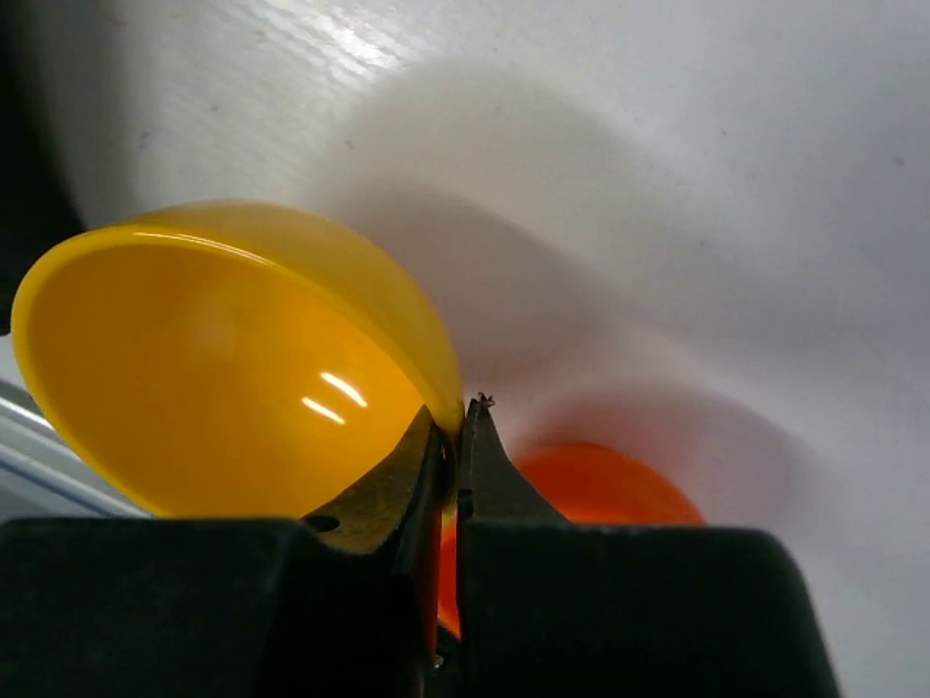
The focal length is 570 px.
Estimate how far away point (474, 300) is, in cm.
20.7
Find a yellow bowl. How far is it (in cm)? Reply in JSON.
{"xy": [230, 355], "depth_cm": 17.9}
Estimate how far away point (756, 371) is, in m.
0.20
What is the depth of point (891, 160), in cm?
15.2
